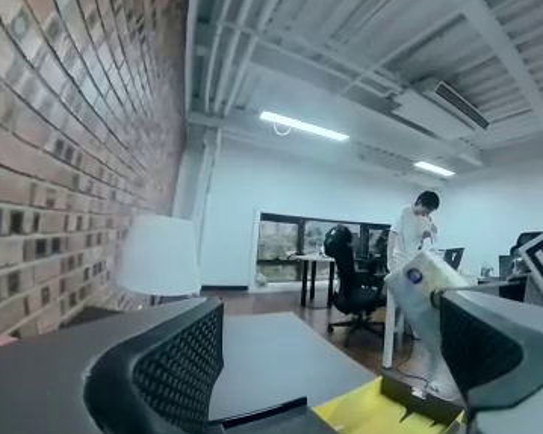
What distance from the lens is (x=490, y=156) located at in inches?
116.09

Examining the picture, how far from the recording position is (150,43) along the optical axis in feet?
2.757

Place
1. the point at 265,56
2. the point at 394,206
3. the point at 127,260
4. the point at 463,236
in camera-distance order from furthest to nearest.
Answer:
the point at 394,206, the point at 463,236, the point at 265,56, the point at 127,260

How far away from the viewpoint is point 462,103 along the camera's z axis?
1.801m

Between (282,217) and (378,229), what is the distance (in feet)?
7.078

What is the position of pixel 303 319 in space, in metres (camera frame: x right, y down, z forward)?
(0.344, 1.263, 2.722)

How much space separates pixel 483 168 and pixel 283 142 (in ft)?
12.764

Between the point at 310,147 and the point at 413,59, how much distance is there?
206.6cm

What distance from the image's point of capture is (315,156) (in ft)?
11.686

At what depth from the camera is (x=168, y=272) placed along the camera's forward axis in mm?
509

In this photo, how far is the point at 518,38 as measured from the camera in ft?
2.876

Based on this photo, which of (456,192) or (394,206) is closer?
(456,192)

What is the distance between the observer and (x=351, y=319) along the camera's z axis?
8.094 feet

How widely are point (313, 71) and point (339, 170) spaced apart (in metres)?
2.443

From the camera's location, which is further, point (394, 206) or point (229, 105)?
point (394, 206)

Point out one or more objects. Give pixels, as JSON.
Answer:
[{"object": "box", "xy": [374, 427]}]

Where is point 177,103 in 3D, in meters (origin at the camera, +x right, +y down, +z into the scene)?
(-0.953, -1.051, 2.046)

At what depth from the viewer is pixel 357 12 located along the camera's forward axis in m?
1.379
